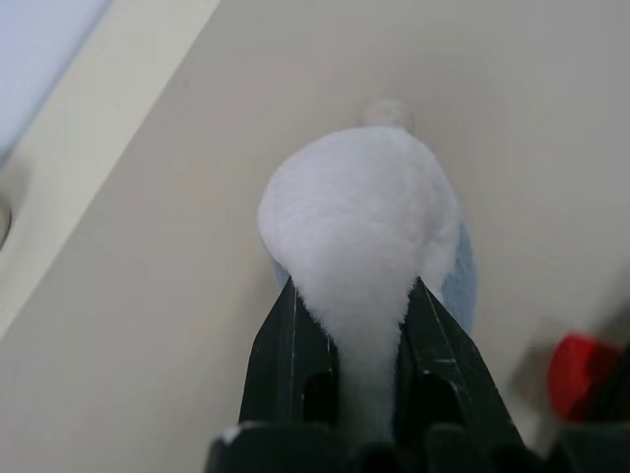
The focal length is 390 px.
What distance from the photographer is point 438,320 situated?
0.223ft

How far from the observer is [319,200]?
77 mm

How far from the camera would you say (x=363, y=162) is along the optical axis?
0.082 m

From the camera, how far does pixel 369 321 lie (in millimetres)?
67

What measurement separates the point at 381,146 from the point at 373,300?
3.7 centimetres

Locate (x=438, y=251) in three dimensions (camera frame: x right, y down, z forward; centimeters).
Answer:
(2.8, 0.3, 8.9)

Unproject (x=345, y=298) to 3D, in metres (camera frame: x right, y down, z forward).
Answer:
(0.005, 0.010, 0.068)

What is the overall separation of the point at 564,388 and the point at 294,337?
0.097 metres

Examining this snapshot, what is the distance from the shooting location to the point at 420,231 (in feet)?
0.261

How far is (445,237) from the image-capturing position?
9.4 centimetres

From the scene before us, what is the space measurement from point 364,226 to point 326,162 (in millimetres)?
19

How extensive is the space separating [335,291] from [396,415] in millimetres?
24

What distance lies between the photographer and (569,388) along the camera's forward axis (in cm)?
11.2

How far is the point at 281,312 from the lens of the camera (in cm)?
6.9

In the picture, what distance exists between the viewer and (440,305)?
0.232ft

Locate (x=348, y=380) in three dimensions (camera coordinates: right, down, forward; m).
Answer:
(0.006, 0.024, 0.065)
